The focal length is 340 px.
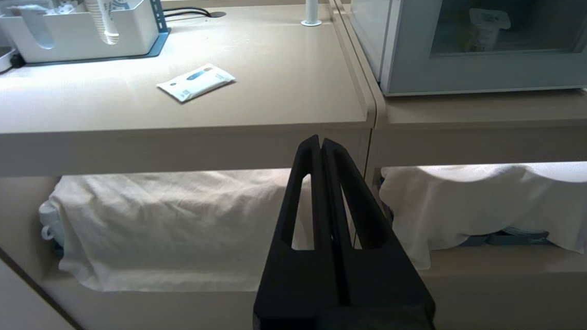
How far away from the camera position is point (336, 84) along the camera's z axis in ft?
2.11

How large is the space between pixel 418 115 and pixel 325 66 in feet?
0.78

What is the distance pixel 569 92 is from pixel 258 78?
0.58 m

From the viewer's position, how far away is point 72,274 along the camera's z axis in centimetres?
90.7

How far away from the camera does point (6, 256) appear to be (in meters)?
0.80

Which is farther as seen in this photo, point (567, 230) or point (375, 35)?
point (567, 230)

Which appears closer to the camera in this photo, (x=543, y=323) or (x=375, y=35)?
(x=375, y=35)

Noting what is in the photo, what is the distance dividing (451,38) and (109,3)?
0.68 metres

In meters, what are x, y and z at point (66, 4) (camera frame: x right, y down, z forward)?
(-0.499, -0.352, 0.727)

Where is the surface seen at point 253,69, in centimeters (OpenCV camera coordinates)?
(-8.6, -20.2, 70.5)

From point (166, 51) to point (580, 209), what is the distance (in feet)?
3.48

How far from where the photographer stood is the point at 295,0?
1.06 m

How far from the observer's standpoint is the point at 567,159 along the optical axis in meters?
0.61

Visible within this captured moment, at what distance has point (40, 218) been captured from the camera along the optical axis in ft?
2.83

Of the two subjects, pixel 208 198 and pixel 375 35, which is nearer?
pixel 375 35

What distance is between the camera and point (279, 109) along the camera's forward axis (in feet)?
1.91

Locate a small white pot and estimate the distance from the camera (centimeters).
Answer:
[486,27], 56.2 centimeters

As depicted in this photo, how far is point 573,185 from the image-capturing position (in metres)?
0.78
